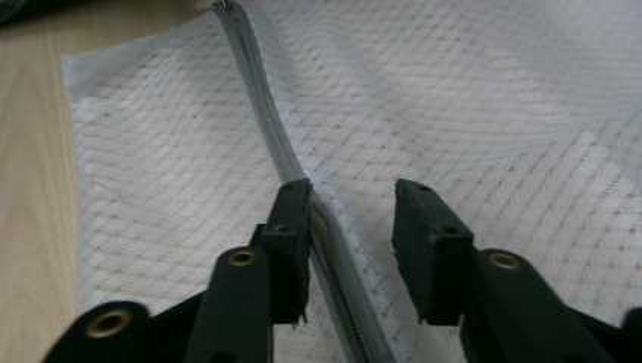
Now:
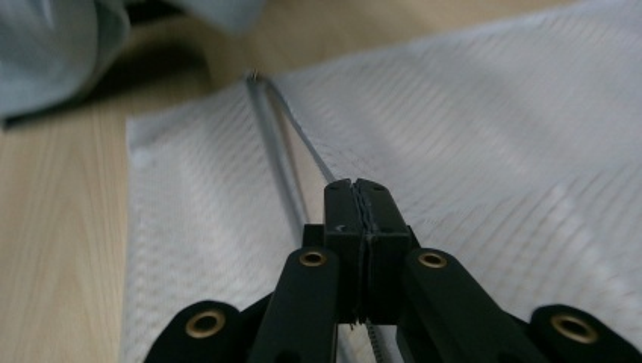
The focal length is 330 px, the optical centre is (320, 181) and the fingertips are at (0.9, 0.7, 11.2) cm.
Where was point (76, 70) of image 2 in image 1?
out of view
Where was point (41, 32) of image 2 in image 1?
out of view
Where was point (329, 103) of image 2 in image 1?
[314, 36]
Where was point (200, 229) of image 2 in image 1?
[171, 191]
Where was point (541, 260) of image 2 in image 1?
[569, 222]
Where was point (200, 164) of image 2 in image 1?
[165, 111]
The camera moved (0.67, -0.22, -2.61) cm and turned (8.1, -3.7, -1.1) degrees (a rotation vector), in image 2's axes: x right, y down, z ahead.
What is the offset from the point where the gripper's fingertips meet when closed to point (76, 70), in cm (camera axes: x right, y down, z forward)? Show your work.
Match in image 1: out of view, so can't triangulate
Depth: about 20.0 cm
Right of the camera: about -15.0 cm
Down from the camera: about -6.8 cm
Offset = (right, down, depth) - fingertips = (-15.0, -6.8, 20.0) - (0.9, 0.7, 11.2) = (-15.9, -7.5, 8.8) cm
Between the fingers? no
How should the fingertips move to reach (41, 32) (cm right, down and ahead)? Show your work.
Match in image 1: out of view, so can't triangulate
Depth: about 17.5 cm
Right of the camera = (x - centre x) * depth / focal length = (41 - 320) * 17.5 / 330 = -14.8 cm
Down from the camera = (y - centre y) * depth / focal length = (32 - 181) * 17.5 / 330 = -7.9 cm
Offset = (right, down, depth) - fingertips = (-14.8, -7.9, 17.5) - (0.9, 0.7, 11.2) = (-15.7, -8.6, 6.3) cm
Between the fingers? no
